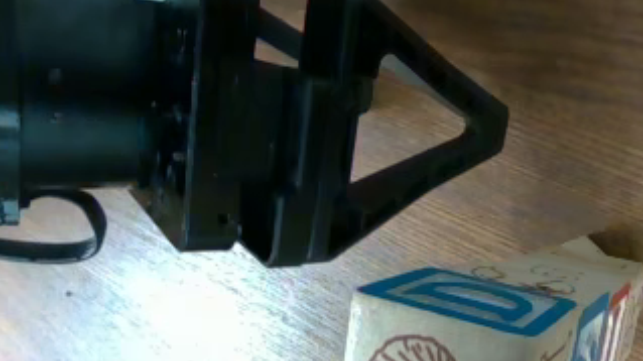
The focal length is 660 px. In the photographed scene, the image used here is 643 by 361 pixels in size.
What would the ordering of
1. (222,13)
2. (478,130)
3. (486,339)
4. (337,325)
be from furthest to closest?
(337,325) → (478,130) → (222,13) → (486,339)

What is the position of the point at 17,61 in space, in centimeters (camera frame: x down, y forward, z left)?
(-2.6, 14.8, 6.6)

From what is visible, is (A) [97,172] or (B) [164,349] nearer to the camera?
(A) [97,172]

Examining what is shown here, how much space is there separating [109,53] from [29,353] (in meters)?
0.32

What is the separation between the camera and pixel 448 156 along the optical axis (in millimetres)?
191

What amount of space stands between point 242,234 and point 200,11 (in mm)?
55

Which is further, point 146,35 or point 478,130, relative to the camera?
point 478,130

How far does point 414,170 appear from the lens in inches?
7.20

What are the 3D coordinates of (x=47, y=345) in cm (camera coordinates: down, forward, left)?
(10.0, 39.6, 16.5)

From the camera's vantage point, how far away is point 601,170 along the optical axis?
218 millimetres

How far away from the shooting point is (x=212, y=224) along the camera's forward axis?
0.15 meters

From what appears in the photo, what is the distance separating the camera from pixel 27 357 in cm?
40.9

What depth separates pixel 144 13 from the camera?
160 mm

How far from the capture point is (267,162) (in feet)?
0.51

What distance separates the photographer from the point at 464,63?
246mm

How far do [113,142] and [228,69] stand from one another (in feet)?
0.12

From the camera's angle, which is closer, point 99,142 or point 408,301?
point 408,301

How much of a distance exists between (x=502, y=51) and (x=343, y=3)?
0.11 meters

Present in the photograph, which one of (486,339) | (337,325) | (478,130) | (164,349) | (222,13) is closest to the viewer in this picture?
(486,339)

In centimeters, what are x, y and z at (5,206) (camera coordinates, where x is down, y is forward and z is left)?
(0.7, 16.1, 7.6)

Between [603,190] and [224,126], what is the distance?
0.14 m

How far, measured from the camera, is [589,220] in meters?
0.22

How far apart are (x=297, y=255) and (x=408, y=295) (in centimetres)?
5.8
